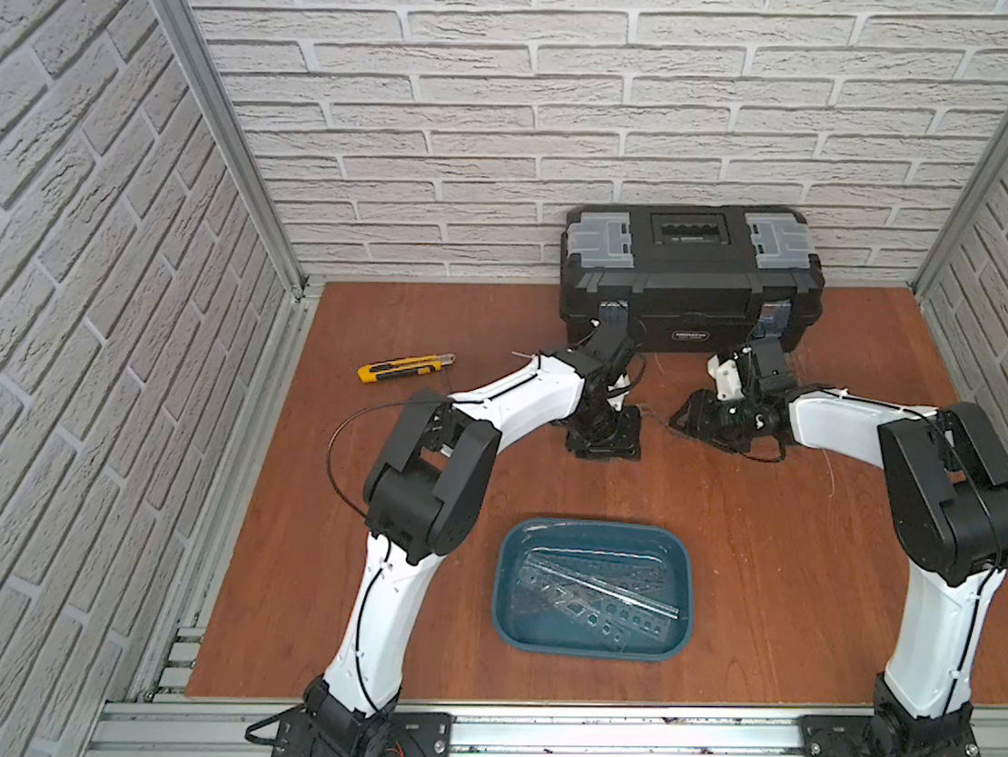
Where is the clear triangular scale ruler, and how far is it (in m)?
(607, 611), 0.854 m
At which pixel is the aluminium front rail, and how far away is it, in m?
(495, 752), 0.762 m
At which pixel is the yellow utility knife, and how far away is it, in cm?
(402, 365), 110.3 cm
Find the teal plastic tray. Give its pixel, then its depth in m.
(564, 586), 0.873 m
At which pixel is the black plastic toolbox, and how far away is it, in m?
(734, 279), 1.007 m
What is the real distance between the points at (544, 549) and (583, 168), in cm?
60.1
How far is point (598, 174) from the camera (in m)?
1.092
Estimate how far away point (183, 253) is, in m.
0.920
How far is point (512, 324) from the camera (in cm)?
116.8
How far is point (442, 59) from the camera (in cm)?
94.2
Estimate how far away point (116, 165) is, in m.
0.781
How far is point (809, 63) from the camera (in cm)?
94.4
